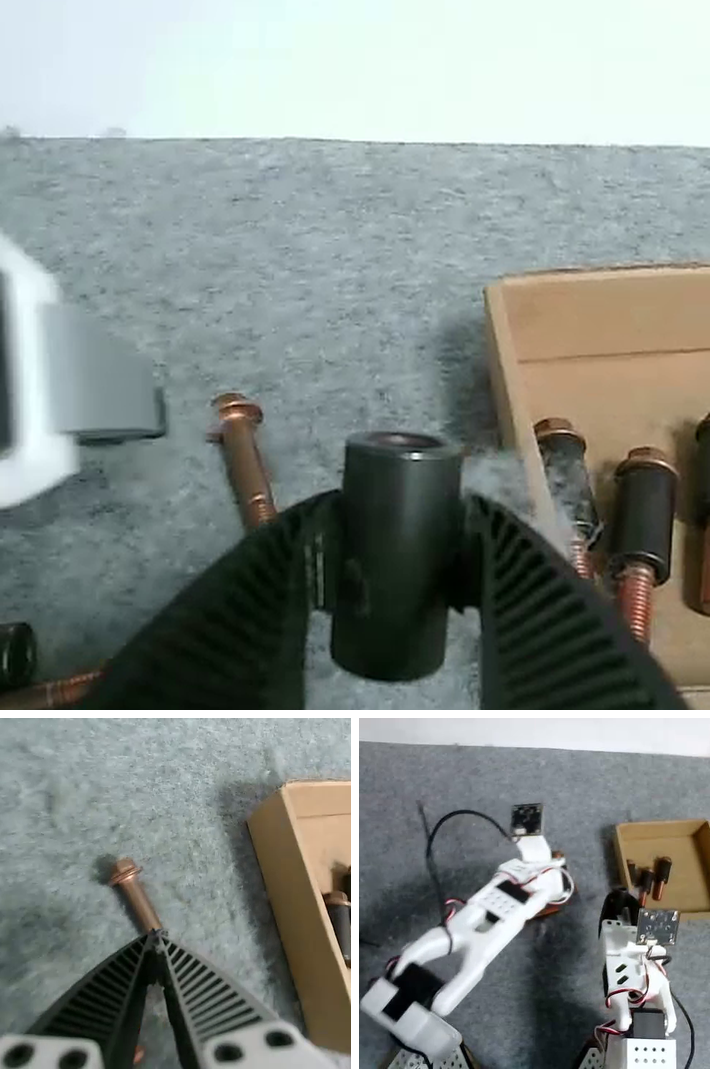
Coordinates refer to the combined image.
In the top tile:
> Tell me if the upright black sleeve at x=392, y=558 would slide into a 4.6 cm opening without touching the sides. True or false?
True.
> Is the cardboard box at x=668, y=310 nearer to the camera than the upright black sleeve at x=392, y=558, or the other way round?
That's the upright black sleeve.
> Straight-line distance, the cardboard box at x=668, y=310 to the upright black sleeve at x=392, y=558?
That's roughly 19.8 cm.
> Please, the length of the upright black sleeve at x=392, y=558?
Looks like 3.9 cm.
